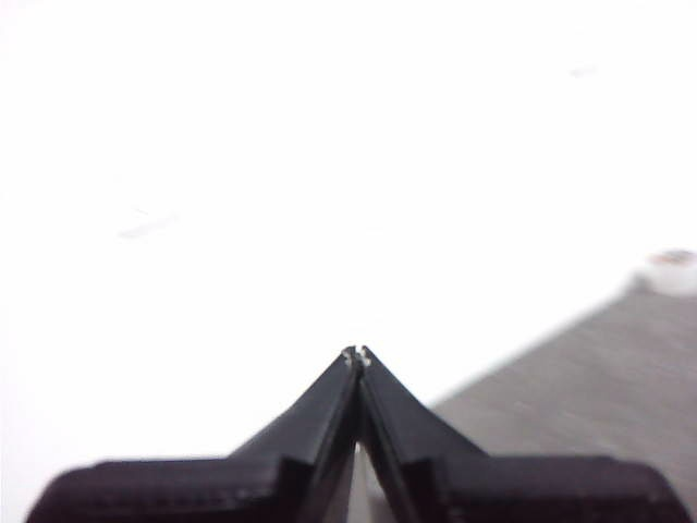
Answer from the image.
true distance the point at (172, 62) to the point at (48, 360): 44 cm
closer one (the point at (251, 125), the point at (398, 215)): The point at (251, 125)
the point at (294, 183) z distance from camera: 78 cm
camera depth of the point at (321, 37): 78 cm
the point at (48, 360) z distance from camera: 67 cm
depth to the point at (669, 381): 78 cm
